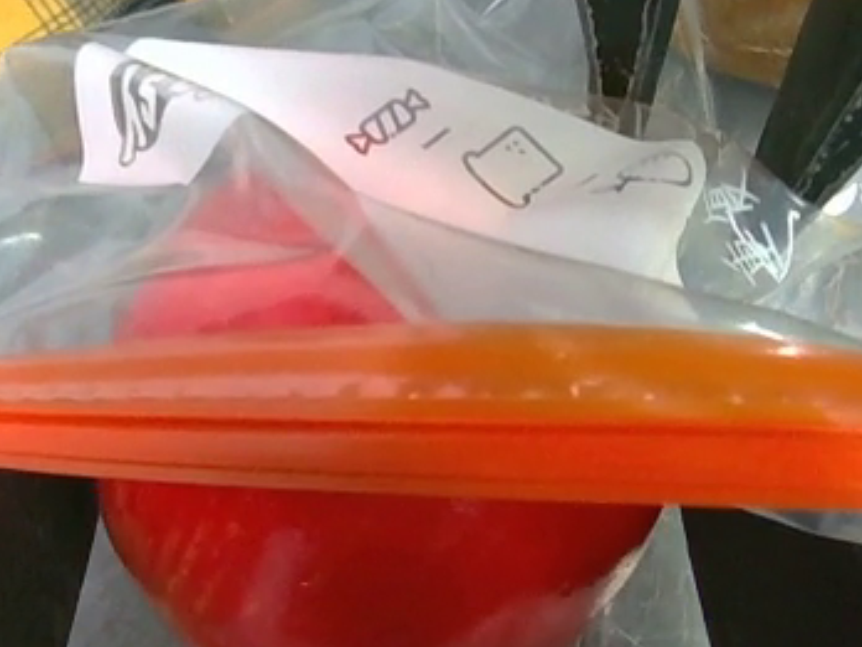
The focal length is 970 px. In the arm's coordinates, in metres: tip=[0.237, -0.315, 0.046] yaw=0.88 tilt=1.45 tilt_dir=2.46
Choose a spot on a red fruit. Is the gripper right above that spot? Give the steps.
Red fruit: at (350, 611)
Going straight down, the gripper lands at: (386, 393)
Error right in the picture ≈ 0.000 m
Error up in the picture ≈ -0.040 m
Picture right, in the arm's axes = (cos(yaw), sin(yaw)) = (cos(0.88), sin(0.88)) = (0.637, 0.771)
Picture up, in the arm's axes = (-sin(yaw), cos(yaw)) = (-0.771, 0.637)
Move = error right × picture right + error up × picture up = 0.000 × (0.637, 0.771) + (-0.040) × (-0.771, 0.637) = (0.031, -0.025) m
New position = tip + move = (0.237, -0.315) + (0.031, -0.025) = (0.268, -0.340) m
Length of the move = √(0.031² + (-0.025)²) = 0.040 m
Lined up (within 0.02 m)? 0.040 ≥ 0.02, so no
